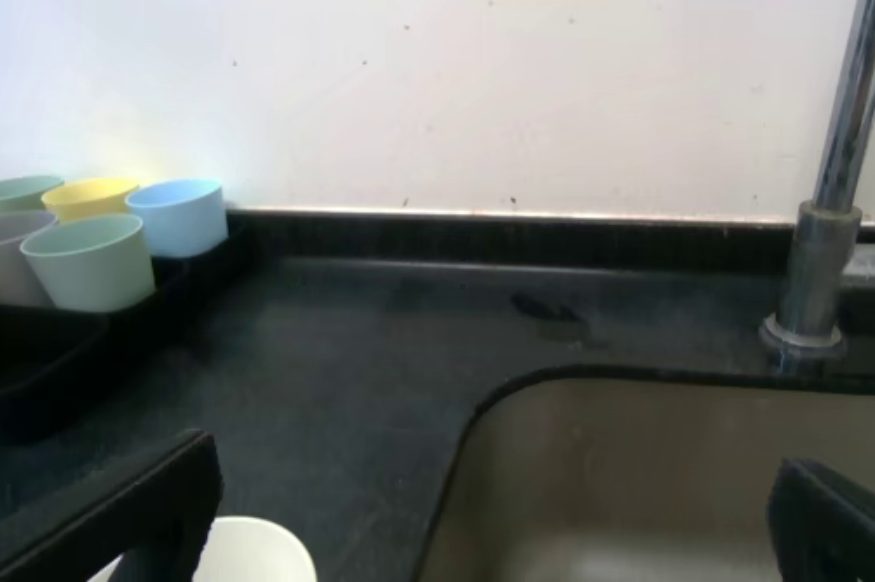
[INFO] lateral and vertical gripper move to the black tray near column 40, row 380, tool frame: 10.8 inches left; 5.5 inches down.
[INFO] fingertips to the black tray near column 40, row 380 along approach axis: 7.6 inches.
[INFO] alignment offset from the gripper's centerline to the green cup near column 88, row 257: 11.2 inches left; 3.9 inches down.
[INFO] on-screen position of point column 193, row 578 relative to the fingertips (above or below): Below.
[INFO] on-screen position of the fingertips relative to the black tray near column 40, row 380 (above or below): Below.
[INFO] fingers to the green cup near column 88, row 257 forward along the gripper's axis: 10.8 inches.
